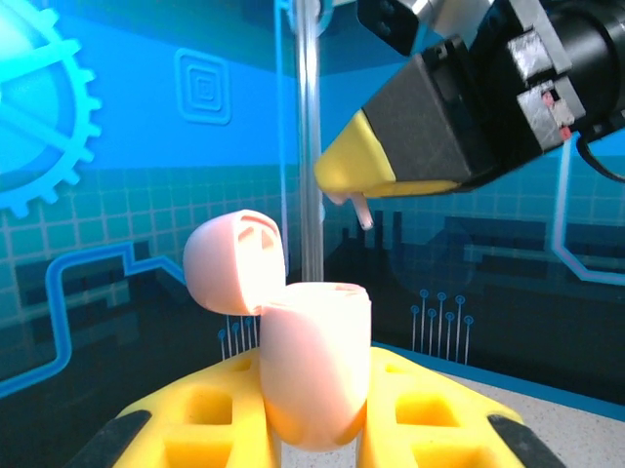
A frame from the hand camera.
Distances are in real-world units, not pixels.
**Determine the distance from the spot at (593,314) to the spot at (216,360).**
26.3 inches

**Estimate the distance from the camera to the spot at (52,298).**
18.9 inches

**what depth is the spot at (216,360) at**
28.3 inches

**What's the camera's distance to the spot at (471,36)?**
7.8 inches

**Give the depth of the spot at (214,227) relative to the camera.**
2.9 inches

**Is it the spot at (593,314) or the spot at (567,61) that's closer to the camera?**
The spot at (567,61)

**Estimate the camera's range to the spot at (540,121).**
5.5 inches

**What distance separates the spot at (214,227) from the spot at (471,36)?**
7.5 inches

